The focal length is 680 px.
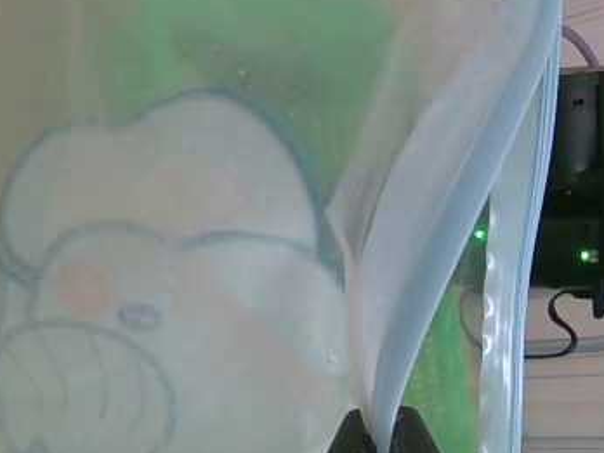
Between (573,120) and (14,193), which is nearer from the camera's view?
(14,193)

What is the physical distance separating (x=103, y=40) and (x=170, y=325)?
0.446 ft

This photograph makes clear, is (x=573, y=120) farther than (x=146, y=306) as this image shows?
Yes

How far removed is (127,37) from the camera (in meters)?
0.323

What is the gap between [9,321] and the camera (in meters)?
0.297

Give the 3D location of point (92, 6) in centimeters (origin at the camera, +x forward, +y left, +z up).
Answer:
(32.6, 9.8, 10.4)

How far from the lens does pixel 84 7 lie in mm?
326

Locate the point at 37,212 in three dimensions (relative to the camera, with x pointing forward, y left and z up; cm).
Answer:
(30.5, 11.4, 0.6)

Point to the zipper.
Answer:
(514, 316)

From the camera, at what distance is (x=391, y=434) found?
0.277 feet

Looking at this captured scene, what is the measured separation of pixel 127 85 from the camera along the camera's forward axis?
32.0 centimetres

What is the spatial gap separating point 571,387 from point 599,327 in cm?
8.1

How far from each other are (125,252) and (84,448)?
0.277 feet

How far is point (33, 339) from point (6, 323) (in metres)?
0.013

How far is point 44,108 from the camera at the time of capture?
0.316 m

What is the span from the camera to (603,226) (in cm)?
34.2

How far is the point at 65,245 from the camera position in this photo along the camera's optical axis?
0.304 metres

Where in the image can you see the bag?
[82, 143]
